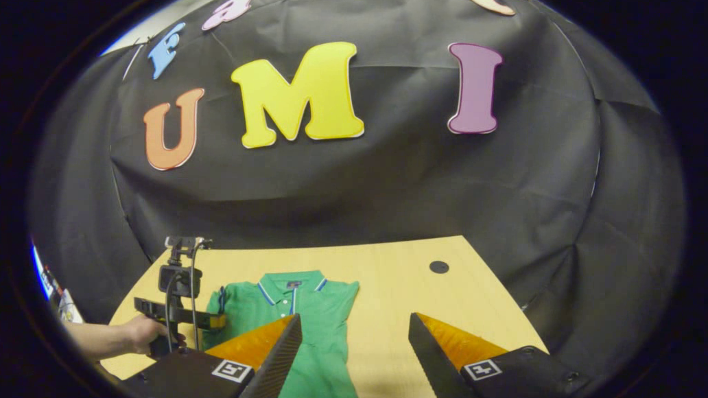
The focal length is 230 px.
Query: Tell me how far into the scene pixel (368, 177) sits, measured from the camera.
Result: 58.4 cm.
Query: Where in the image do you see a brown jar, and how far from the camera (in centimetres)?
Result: I can't spot any brown jar.
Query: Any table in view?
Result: yes
